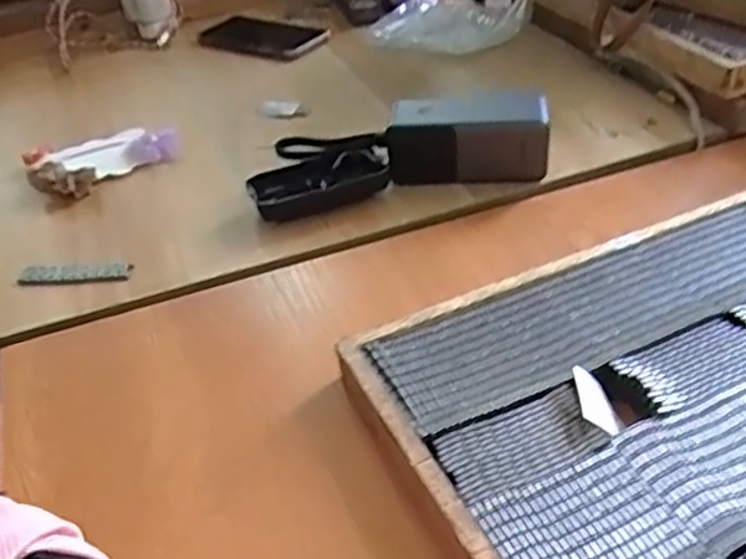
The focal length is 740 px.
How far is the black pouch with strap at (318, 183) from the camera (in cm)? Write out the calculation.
Edges: (247, 190), (386, 155)
True size: about 11.9 cm
Size in pixels = sqrt((386 - 247)^2 + (190 - 155)^2) = 143 px
Distance = focal length * true size / size in pixels = 740 * 11.9 / 143 = 61.6 cm
